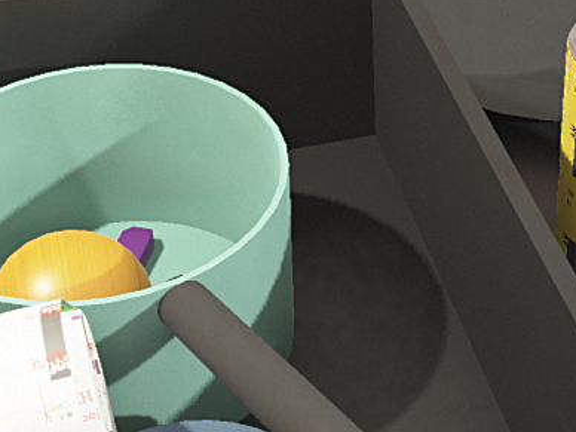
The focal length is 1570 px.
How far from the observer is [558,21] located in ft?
3.031

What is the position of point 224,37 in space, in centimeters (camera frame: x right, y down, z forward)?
(-3.2, -9.0, 78.9)

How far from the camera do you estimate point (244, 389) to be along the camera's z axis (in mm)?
560

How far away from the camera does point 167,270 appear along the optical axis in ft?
2.502

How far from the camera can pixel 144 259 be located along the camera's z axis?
76.2 centimetres

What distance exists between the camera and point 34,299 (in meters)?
0.644

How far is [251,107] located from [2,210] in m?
0.140

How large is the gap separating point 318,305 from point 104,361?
0.144 m

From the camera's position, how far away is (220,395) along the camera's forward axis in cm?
66.8

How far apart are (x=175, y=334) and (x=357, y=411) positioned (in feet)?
0.374

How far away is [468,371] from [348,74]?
0.191m

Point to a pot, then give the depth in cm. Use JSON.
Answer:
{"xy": [195, 210], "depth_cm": 78.0}

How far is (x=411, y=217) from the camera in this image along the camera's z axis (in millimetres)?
791

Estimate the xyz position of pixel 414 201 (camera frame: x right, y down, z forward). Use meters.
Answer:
(0.063, -0.007, 0.779)

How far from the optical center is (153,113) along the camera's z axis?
75.2cm
